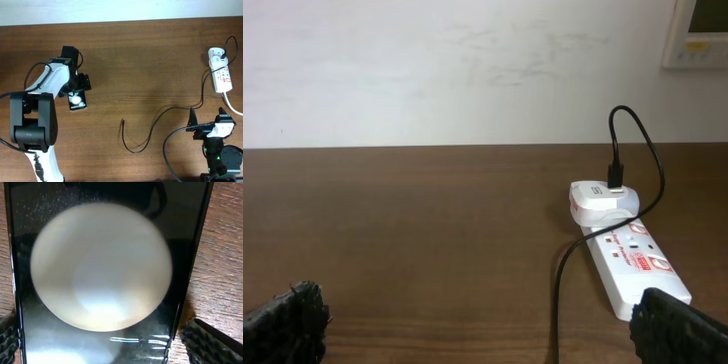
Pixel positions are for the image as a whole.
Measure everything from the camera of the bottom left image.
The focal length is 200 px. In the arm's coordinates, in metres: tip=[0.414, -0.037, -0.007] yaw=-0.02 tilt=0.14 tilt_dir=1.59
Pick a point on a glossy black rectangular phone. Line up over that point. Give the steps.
Glossy black rectangular phone: at (88, 187)
Spot straight below the gripper: (104, 327)
Gap right in the image ≈ -0.006 m
Gap up in the image ≈ 0.064 m
Image right, in the arm's axes = (cos(yaw), sin(yaw)) = (cos(-0.02), sin(-0.02)) = (1.000, -0.020)
Image up, in the arm's axes = (-sin(yaw), cos(yaw)) = (0.020, 1.000)
Move = gap right × image right + gap up × image up = -0.006 × (1.000, -0.020) + 0.064 × (0.020, 1.000) = (-0.005, 0.064) m
New position = tip + move = (0.414, -0.037) + (-0.005, 0.064) = (0.409, 0.027) m
Length of the move = √((-0.005)² + 0.064²) = 0.064 m
Lined up already (within 0.02 m)? 0.064 ≥ 0.02, so no
